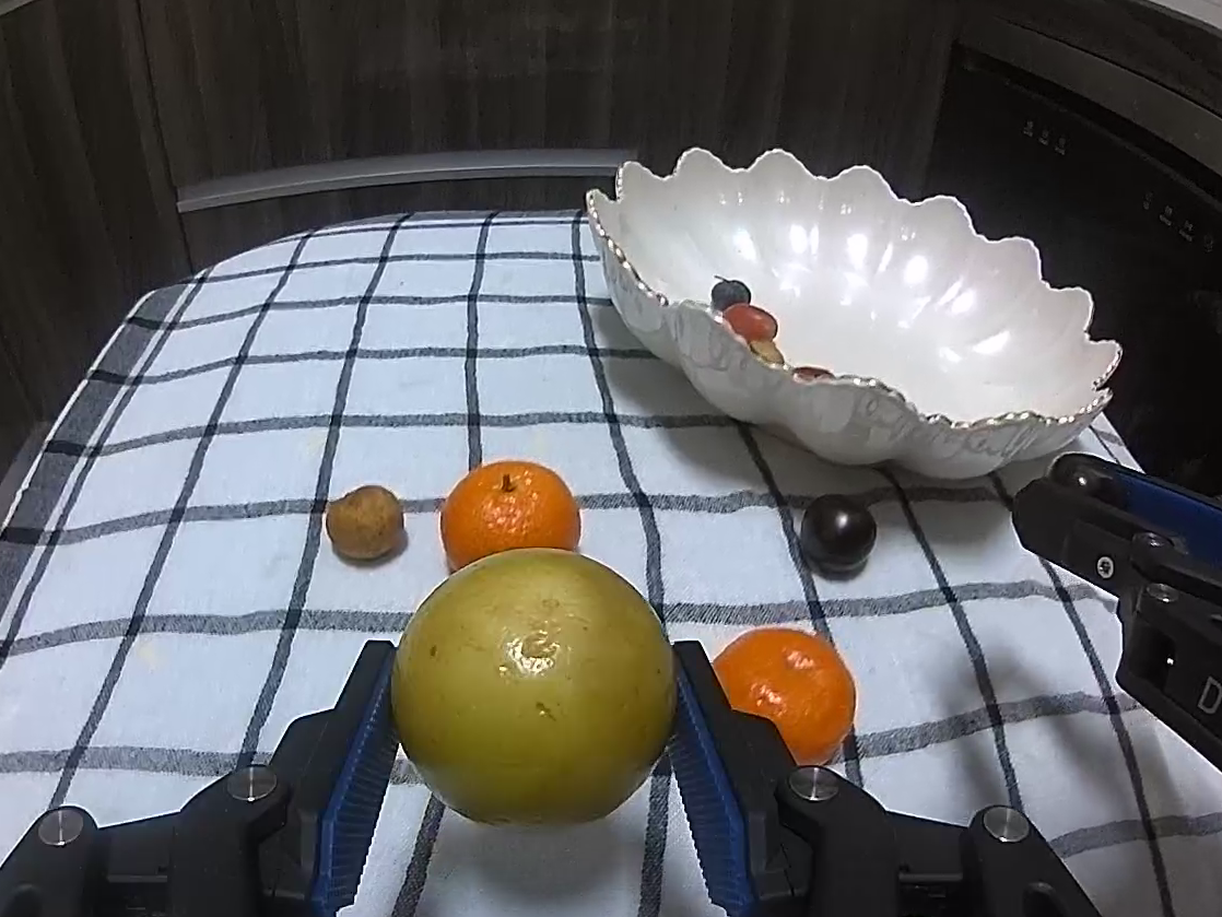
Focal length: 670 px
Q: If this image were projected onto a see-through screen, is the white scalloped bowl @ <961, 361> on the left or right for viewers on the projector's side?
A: Right
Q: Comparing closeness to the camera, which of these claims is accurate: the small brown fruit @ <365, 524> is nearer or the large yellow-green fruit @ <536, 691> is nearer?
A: The large yellow-green fruit is nearer
